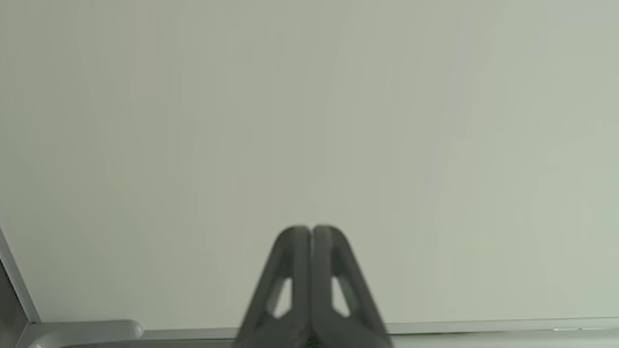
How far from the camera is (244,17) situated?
656 millimetres

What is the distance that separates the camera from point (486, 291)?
866 mm

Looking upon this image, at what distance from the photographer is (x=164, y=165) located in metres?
0.757

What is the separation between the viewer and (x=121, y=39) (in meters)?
0.671

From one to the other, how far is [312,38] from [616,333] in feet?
2.278

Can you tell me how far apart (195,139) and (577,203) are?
0.533 m

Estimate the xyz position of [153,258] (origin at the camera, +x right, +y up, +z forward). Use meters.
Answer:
(-0.232, -0.127, 0.840)

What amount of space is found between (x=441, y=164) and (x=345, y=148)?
133 mm

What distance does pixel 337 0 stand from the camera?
2.118 ft

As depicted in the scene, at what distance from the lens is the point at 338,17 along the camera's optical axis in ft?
2.149

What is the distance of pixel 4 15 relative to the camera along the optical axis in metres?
0.657

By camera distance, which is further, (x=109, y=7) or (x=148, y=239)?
(x=148, y=239)

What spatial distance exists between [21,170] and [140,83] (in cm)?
22.0

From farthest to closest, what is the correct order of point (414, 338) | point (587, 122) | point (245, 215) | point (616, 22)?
point (414, 338) > point (245, 215) > point (587, 122) > point (616, 22)

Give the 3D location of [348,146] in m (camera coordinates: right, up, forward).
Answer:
(0.052, 0.036, 0.739)

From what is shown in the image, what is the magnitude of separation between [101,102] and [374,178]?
1.198 ft

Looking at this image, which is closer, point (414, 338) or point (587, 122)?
point (587, 122)

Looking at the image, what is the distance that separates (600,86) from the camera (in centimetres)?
69.1

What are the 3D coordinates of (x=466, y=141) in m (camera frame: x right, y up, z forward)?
(0.207, 0.042, 0.733)

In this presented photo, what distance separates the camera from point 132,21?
0.659 meters

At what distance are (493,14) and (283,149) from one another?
30.5cm

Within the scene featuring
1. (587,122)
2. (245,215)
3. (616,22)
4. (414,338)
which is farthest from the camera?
(414,338)

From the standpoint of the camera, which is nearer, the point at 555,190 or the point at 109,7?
the point at 109,7
